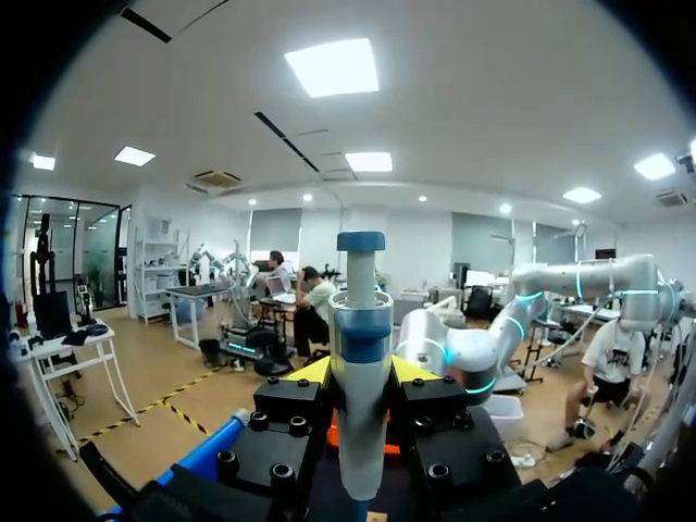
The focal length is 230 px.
**Range to the surface at (223, 123)? Measure in m.**
1.72

**Range to the surface at (485, 136)? Measure in m.**
1.88

**Range to the surface at (387, 150)? Measure in m.**
2.62

**Range to the surface at (178, 317)? Measure in m.**
3.02

**Range to the surface at (383, 163)? Measure in m.**
2.96

**Range to the surface at (188, 296)? Measure in m.**
2.27

